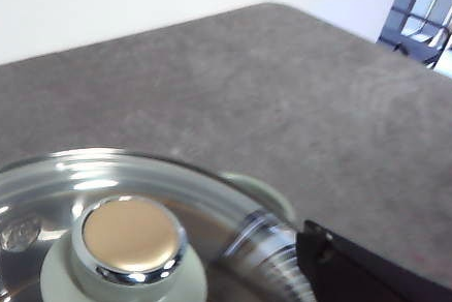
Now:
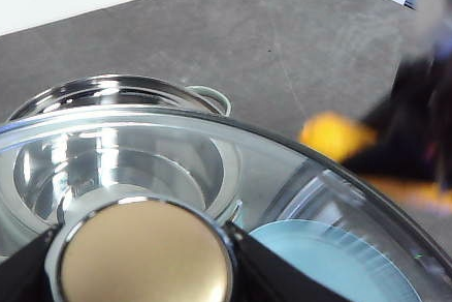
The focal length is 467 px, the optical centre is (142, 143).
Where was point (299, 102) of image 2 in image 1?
[335, 185]
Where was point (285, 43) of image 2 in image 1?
[293, 102]
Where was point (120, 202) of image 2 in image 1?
moved
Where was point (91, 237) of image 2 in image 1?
moved
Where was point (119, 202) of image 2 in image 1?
moved
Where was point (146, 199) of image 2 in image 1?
moved
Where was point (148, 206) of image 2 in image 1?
moved
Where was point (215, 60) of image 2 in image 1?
[211, 123]
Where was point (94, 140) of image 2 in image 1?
out of view
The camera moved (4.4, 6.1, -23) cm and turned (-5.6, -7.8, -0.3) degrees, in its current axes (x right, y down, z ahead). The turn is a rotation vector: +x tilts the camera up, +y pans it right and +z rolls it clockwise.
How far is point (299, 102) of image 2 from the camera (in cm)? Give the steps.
In image 1: (335, 185)
Lens distortion: small
Corrected for the turn = (335, 185) rotated by (5.6, 7.8, 0.3) degrees = (413, 142)
Parallax in x = 413 - 299 = 114 px
Pixels from centre = 413 - 142 = 271 px
Depth = (focal length * move right - pixels from centre * move ahead) / parallax = (467 * 4.4 - 271 * (-23)) / 114 = (2054.8 - (-6233)) / 114 = 8287.8 / 114 = 72.7 cm
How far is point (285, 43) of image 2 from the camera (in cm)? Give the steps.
In image 1: (293, 102)
Lens distortion: small
Corrected for the turn = (293, 102) rotated by (5.6, 7.8, 0.3) degrees = (370, 53)
Parallax in x = 370 - 285 = 85 px
Pixels from centre = 370 - 142 = 228 px
Depth = (focal length * move right - pixels from centre * move ahead) / parallax = (467 * 4.4 - 228 * (-23)) / 85 = (2054.8 - (-5244)) / 85 = 7298.8 / 85 = 85.9 cm
